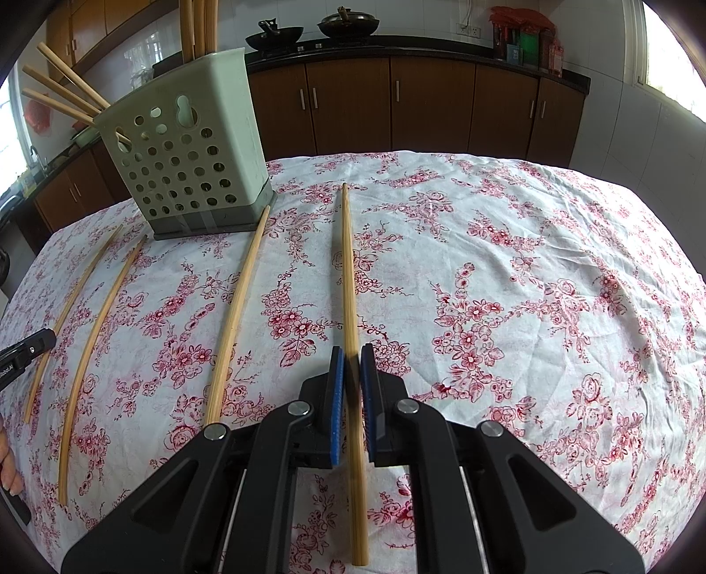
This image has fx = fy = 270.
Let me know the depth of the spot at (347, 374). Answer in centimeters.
11.9 cm

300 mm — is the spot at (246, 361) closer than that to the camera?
Yes

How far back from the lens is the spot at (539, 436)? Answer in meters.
0.093 m

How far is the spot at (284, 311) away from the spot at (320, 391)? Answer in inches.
3.0 in

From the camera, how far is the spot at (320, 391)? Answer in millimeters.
89 mm

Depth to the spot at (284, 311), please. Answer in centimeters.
15.5 cm

